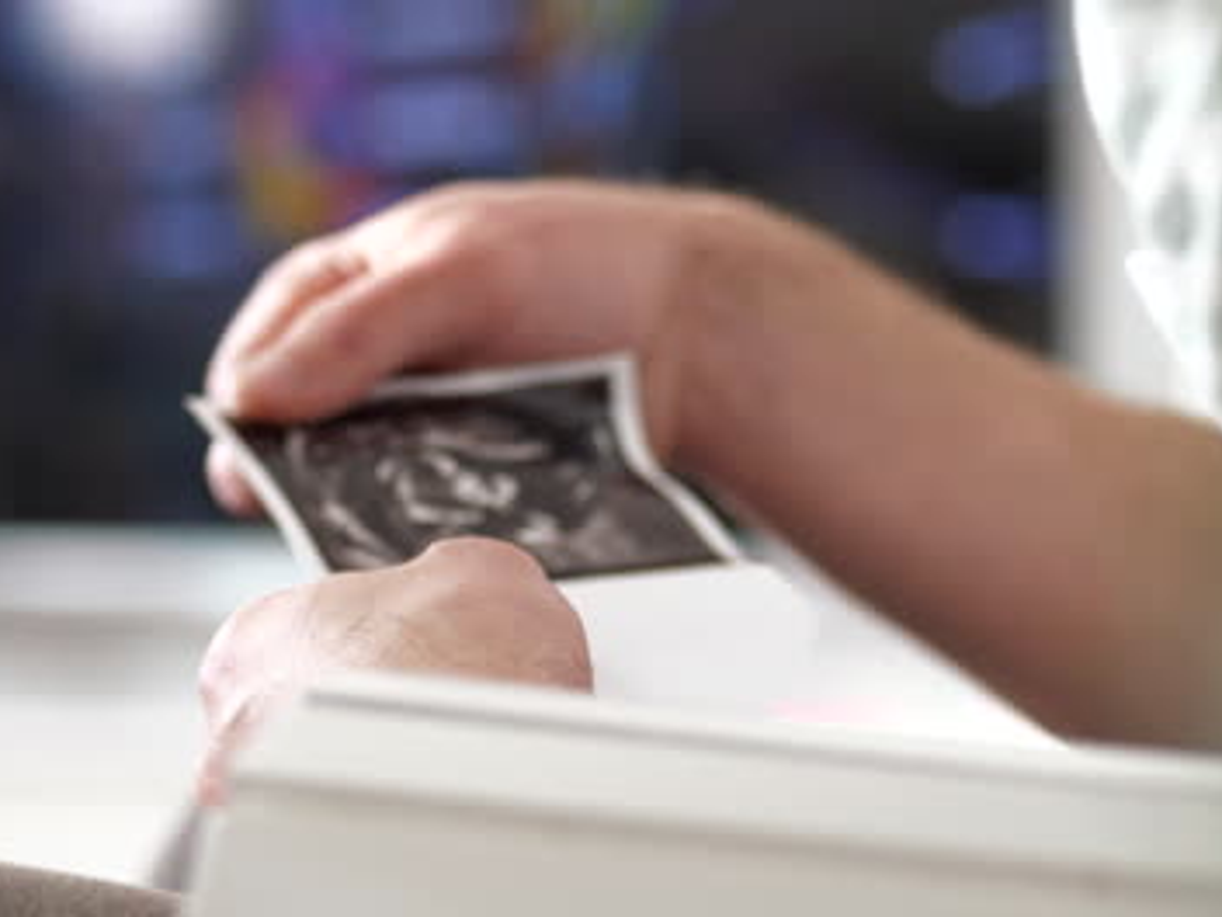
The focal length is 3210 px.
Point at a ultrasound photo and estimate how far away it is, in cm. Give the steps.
Pixel: (480, 474)
Edges: (196, 411), (716, 522)
Span in the image = √((716 - 196)² + (522 - 411)²) = 532 px
Physical span ≈ 10.5 cm
Distance from the camera = focal length × physical span / span in the image = 3210 × 10.5 / 532 = 63.4 cm
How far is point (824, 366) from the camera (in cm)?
73.4
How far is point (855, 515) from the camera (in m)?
0.734
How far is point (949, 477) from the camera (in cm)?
73.5
